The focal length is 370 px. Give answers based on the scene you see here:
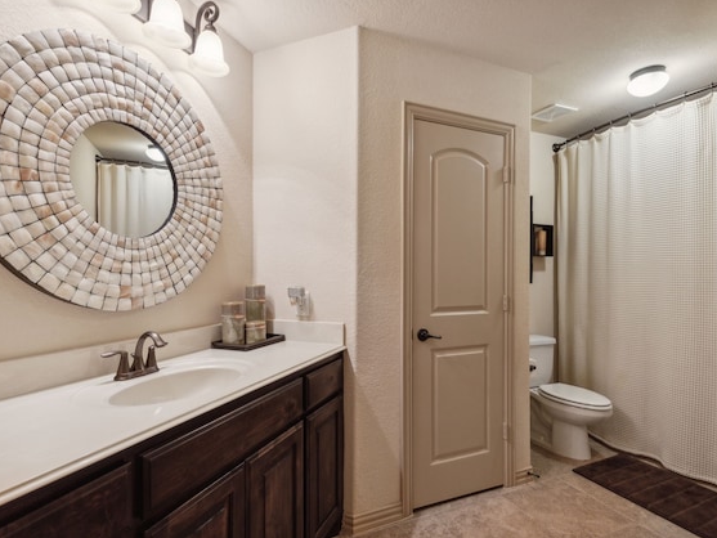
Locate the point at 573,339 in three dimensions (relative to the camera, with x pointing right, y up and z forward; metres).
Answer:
(1.71, -0.56, 2.93)

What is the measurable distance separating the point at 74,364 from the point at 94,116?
84cm

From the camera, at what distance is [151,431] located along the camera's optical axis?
83cm

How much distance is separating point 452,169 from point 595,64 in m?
1.09

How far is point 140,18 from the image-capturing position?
1421 mm

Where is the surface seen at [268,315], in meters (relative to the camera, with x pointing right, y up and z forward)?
(-0.48, -0.25, 1.97)

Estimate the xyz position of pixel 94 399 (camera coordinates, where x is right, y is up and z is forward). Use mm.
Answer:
(-753, -373, 1047)

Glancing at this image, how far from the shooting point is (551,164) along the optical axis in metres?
3.17

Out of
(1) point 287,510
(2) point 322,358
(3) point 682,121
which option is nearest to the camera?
(1) point 287,510

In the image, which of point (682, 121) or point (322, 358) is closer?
point (322, 358)

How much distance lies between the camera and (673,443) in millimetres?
2273

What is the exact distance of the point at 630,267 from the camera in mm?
2541

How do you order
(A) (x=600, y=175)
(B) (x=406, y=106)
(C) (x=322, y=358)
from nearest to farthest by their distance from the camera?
1. (C) (x=322, y=358)
2. (B) (x=406, y=106)
3. (A) (x=600, y=175)

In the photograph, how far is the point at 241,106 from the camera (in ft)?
6.36

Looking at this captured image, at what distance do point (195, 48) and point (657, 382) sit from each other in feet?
10.6

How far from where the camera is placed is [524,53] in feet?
6.64

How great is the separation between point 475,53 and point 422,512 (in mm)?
2487

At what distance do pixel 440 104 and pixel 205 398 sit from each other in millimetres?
1803

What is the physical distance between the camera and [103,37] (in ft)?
4.24

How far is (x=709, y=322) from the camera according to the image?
2129mm

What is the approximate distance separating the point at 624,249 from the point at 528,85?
132cm

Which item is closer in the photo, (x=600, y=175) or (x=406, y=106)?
(x=406, y=106)

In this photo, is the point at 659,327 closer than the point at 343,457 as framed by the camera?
No
